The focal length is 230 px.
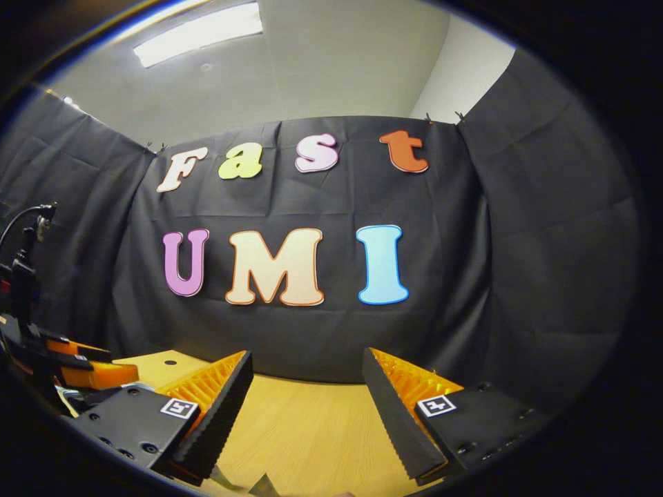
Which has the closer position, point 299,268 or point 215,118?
point 299,268

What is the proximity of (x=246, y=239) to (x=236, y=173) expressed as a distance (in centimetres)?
39.5

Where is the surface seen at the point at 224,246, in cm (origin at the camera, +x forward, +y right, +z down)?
(77.1, -40.4, -1.2)

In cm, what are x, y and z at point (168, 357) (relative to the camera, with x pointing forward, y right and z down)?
(60.3, -64.4, 49.8)

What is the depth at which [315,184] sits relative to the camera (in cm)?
84.4

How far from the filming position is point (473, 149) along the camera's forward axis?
810mm

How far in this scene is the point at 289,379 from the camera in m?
0.65

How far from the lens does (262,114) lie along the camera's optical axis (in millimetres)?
2170

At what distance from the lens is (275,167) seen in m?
0.89

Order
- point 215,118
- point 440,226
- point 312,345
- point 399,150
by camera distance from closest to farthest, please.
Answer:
point 312,345 < point 440,226 < point 399,150 < point 215,118

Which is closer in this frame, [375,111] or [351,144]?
[351,144]

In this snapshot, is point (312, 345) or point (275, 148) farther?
point (275, 148)

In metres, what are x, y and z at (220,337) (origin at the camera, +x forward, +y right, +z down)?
(0.681, -0.403, 0.376)

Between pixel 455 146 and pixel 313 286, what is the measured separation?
1.00 m

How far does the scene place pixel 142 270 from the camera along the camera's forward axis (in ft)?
2.50

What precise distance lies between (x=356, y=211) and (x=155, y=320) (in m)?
1.01

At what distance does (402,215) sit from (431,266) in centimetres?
23.3

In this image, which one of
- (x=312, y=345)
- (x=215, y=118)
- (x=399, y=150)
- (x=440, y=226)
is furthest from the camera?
(x=215, y=118)

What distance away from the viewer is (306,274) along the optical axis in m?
0.72

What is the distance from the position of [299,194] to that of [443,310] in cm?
72.6

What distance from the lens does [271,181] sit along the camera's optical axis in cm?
86.4

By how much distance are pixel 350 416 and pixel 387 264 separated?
0.55 meters

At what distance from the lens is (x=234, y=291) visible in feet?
2.35
